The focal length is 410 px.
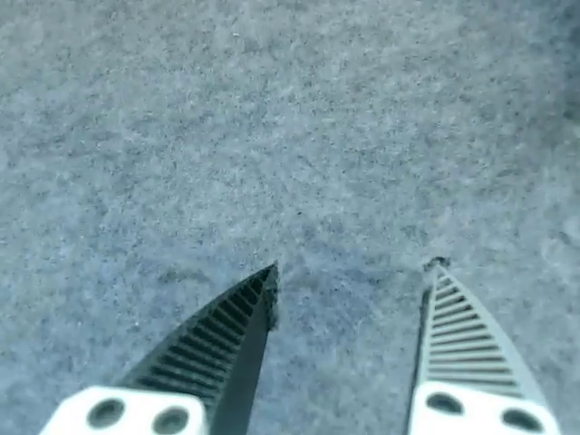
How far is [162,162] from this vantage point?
6.87 inches

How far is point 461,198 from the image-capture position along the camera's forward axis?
146mm

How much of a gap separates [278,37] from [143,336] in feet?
0.445

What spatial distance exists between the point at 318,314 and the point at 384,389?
0.104ft

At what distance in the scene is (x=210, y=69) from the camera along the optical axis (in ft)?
0.598

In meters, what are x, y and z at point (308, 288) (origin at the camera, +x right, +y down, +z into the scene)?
(0.007, 0.026, 0.148)

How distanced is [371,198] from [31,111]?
16.7 centimetres

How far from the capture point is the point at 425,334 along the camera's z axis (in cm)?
9.6

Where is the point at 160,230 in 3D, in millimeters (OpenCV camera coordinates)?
(-52, 6, 166)

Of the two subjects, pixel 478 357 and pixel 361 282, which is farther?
pixel 361 282

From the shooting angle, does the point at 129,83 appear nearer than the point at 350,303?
No

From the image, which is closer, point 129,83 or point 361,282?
point 361,282

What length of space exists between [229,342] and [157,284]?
0.072 metres

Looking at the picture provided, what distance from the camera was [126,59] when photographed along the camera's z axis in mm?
194

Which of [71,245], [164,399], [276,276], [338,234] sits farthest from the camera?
[71,245]

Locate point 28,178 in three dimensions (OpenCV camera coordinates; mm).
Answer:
(-119, -18, 187)

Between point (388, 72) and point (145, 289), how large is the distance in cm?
12.9

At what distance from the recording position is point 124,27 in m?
0.199

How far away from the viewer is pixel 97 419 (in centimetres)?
7.4

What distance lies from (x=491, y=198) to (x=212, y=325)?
0.343ft

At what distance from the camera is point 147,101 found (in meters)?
0.184

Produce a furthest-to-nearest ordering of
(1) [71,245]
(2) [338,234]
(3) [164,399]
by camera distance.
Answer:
(1) [71,245] > (2) [338,234] > (3) [164,399]

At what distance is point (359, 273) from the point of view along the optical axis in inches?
5.74
